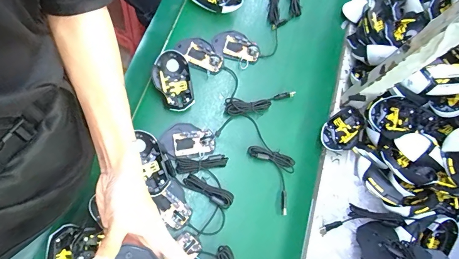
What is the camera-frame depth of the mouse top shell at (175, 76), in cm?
63.6
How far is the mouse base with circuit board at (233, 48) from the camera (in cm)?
70.1
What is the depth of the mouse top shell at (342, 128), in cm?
66.2
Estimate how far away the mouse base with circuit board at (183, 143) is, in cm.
61.3
